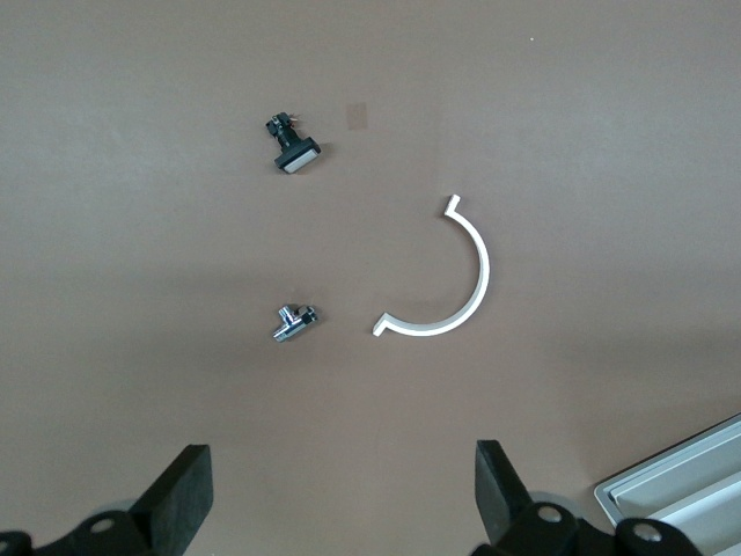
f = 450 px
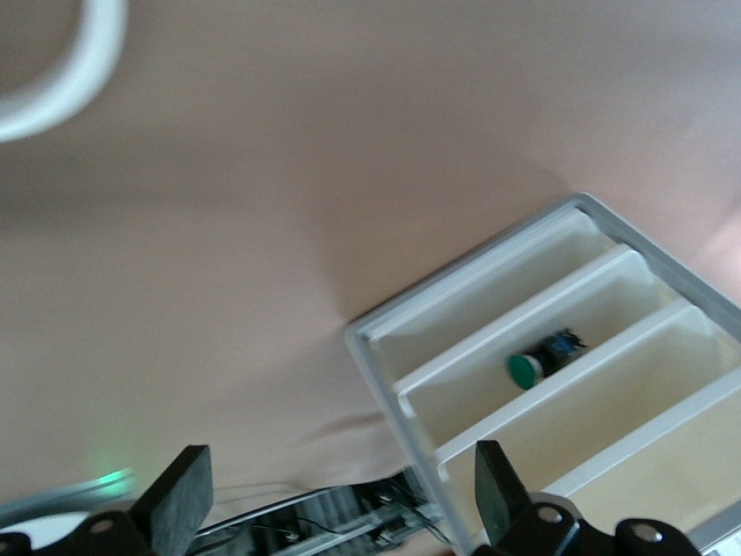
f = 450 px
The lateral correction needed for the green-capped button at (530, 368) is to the right.
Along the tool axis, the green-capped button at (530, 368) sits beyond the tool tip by 278 millimeters.
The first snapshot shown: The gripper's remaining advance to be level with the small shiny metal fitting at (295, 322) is 390 millimeters.
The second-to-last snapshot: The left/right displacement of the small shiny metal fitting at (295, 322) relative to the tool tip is 87 millimeters to the left.
